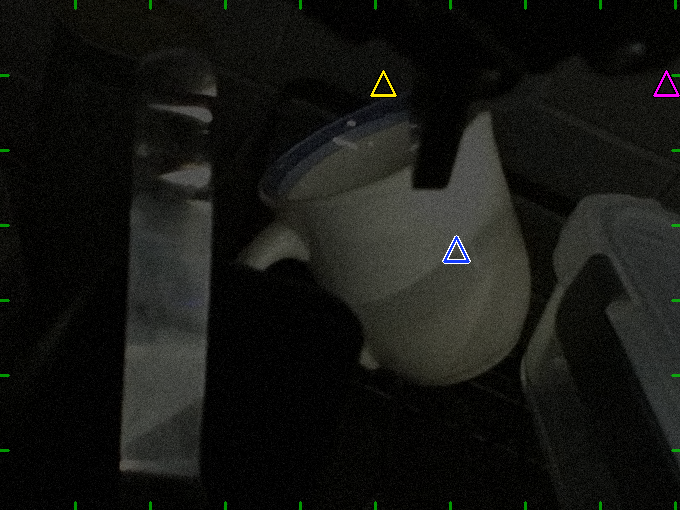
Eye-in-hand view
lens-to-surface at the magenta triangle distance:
34.4 centimetres.
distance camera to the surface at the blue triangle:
26.6 centimetres.
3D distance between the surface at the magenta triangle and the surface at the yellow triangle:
12.6 centimetres.
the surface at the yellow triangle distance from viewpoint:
36.1 centimetres.
